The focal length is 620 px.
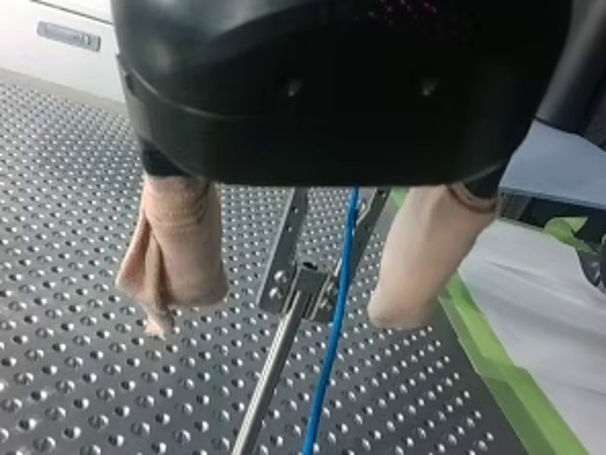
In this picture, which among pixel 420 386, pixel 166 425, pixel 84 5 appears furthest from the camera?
pixel 84 5

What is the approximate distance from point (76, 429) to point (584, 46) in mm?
1286

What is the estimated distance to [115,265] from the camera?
427 millimetres

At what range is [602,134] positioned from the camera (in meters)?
1.293

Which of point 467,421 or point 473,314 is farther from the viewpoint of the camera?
point 473,314

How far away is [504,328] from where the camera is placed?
1.823 feet

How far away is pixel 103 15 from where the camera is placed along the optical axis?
121.8 cm

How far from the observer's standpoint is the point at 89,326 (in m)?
0.354

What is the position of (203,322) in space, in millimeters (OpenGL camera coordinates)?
(-64, -62, -398)

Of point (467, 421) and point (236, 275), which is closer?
point (467, 421)

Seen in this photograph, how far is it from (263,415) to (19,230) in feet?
0.886

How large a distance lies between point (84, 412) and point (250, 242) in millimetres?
267

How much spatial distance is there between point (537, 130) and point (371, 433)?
1.049m

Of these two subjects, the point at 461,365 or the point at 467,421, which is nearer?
the point at 467,421

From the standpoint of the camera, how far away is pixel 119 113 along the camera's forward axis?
773 mm

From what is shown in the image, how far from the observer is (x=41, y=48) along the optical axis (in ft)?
3.883

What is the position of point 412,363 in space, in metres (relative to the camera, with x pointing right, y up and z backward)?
(0.077, -0.096, -0.440)

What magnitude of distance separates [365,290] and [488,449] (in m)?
0.183

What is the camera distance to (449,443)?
1.206 ft

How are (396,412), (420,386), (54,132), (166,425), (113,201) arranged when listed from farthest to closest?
(54,132) > (113,201) > (420,386) > (396,412) > (166,425)

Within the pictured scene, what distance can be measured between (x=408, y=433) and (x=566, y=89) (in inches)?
44.74

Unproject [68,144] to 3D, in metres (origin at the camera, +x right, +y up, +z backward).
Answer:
(-0.235, 0.083, -0.615)

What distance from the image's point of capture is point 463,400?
418mm
